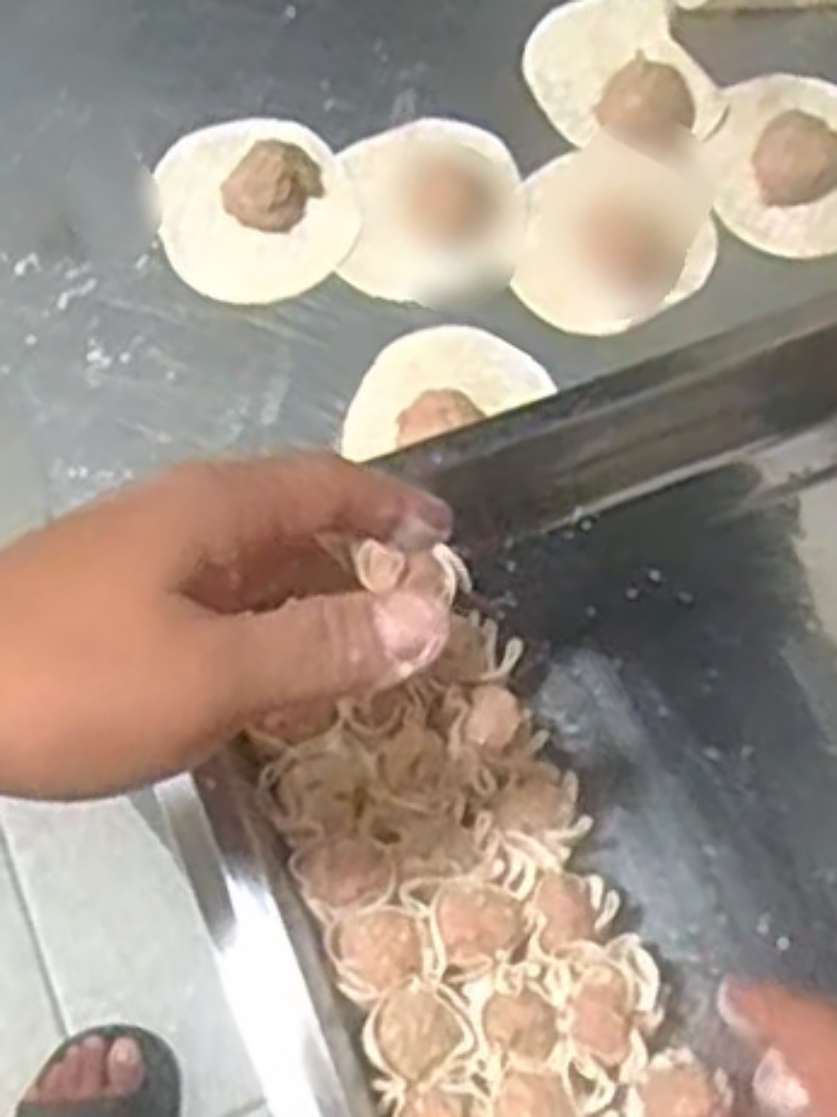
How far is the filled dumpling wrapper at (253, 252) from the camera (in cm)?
59.4
